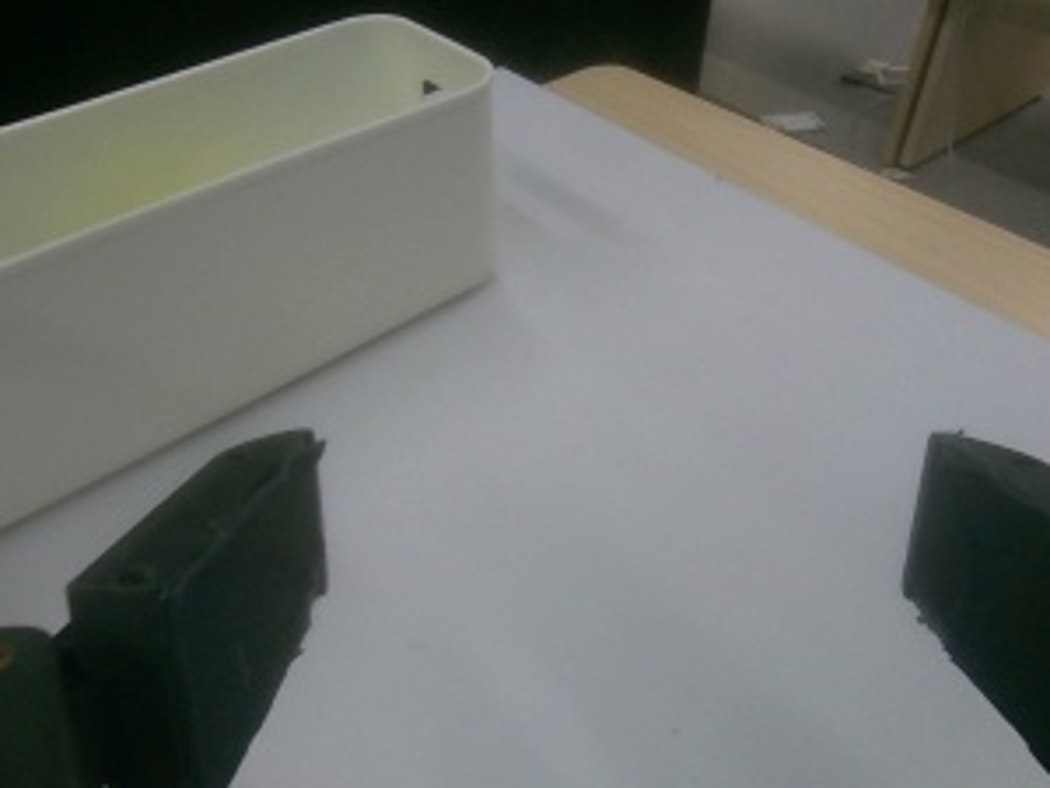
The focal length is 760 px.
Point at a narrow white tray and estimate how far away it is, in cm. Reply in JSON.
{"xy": [96, 271], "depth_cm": 23.4}
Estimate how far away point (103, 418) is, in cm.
26.4
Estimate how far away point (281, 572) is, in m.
0.083
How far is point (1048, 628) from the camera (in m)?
0.076
